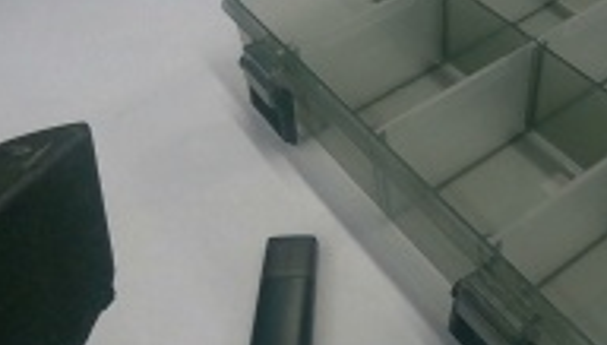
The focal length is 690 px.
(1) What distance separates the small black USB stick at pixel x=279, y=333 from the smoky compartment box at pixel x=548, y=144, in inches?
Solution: 4 inches
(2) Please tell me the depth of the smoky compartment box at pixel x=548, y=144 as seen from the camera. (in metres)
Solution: 0.23 metres
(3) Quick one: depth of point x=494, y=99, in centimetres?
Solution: 22 centimetres
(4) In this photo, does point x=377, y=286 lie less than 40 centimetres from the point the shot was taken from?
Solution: Yes
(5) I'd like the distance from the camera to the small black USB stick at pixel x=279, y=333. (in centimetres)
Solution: 20 centimetres
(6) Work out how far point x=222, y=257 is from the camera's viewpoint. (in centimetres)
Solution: 23 centimetres
